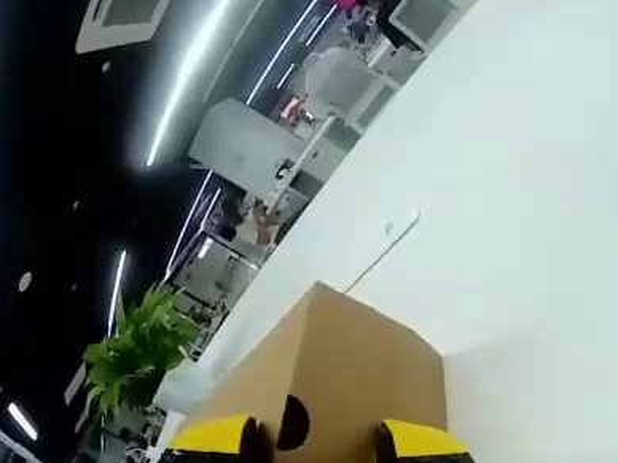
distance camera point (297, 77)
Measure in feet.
16.0

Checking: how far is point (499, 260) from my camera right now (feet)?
0.6

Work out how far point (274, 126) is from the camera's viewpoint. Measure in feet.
15.6

